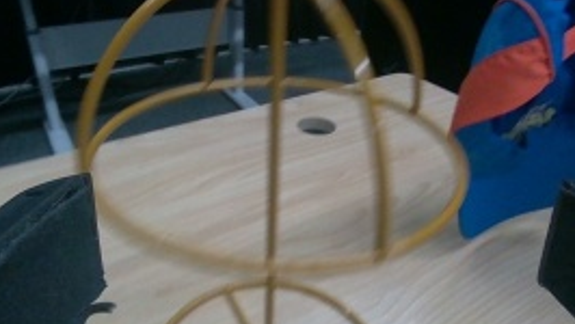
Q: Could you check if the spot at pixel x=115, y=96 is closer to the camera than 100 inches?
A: Yes
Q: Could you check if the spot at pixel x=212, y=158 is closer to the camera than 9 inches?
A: No
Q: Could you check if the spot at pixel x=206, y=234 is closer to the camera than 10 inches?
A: No
